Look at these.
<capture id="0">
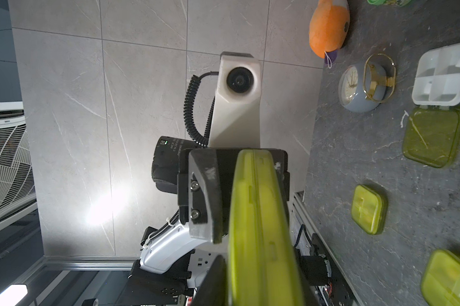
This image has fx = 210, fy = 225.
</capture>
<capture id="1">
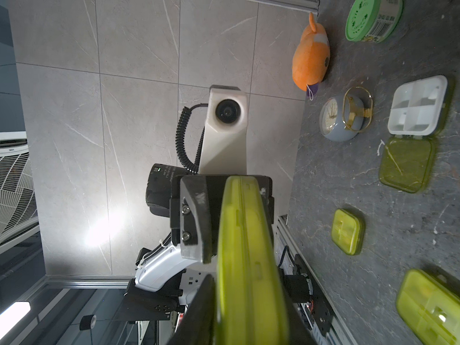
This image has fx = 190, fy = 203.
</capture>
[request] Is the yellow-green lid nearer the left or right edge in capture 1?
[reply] right
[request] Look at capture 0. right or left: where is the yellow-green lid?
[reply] right
